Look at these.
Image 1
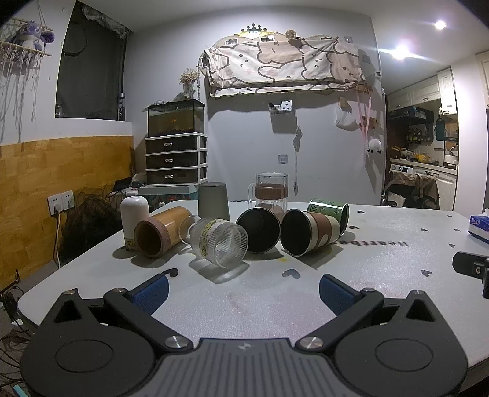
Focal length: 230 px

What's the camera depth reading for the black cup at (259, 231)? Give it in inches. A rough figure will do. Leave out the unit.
16
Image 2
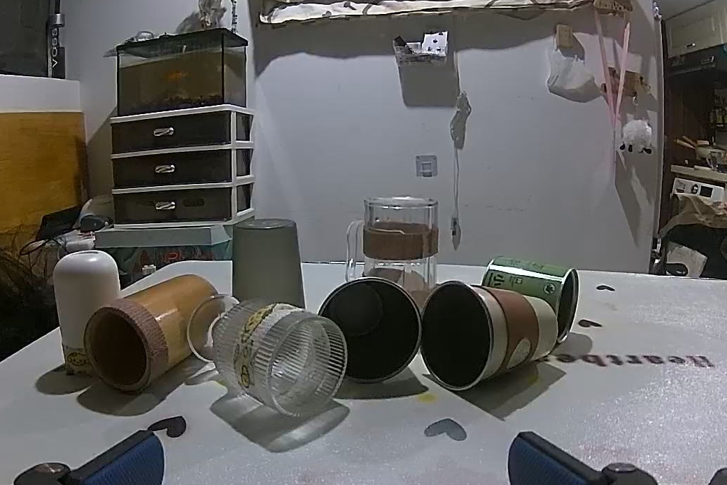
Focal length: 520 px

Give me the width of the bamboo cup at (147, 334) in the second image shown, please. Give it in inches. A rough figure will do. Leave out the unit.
3
